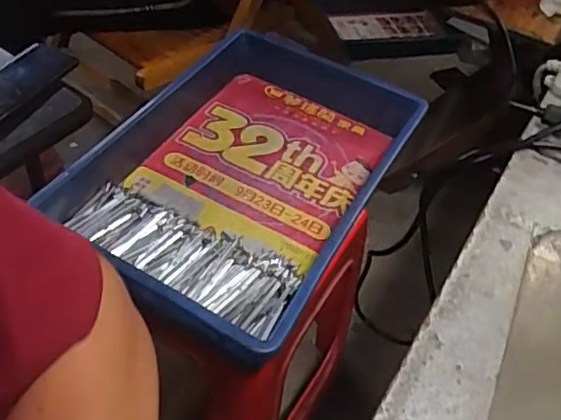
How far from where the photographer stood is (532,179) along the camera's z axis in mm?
509

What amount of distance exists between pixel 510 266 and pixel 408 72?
3.965 feet

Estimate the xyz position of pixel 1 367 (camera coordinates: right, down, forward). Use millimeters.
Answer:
(-120, 67, 239)

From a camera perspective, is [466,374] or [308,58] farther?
[308,58]

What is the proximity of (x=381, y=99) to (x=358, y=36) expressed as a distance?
0.937 meters

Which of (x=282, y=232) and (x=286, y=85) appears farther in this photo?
(x=286, y=85)

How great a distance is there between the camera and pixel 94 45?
3.461ft

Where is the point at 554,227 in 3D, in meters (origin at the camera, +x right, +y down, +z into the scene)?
(0.219, 0.013, 0.479)

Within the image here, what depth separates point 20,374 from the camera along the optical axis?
24.8 cm

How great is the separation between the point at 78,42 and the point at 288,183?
619 mm

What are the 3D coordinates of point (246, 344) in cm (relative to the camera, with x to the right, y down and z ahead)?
(-3.0, 11.3, 48.6)

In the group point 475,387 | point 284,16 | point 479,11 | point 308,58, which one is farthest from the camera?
point 284,16

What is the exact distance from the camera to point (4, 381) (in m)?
0.247

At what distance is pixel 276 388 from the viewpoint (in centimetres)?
63.9

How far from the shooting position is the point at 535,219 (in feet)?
1.583

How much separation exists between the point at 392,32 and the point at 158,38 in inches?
32.01

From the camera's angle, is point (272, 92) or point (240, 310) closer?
point (240, 310)

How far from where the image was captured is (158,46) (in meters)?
1.068

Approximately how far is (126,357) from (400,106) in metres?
0.553

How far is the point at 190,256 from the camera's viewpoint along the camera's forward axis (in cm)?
57.0

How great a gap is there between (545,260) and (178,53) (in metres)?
0.810

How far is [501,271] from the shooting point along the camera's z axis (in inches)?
17.56

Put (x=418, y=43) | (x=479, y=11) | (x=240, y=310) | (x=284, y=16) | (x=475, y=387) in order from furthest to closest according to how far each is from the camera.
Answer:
(x=418, y=43) → (x=284, y=16) → (x=479, y=11) → (x=240, y=310) → (x=475, y=387)
